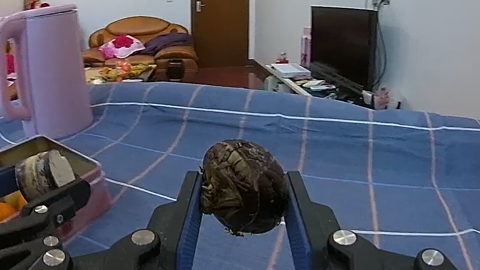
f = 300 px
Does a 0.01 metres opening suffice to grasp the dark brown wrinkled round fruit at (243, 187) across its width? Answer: No
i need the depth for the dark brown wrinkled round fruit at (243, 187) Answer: 0.102 metres
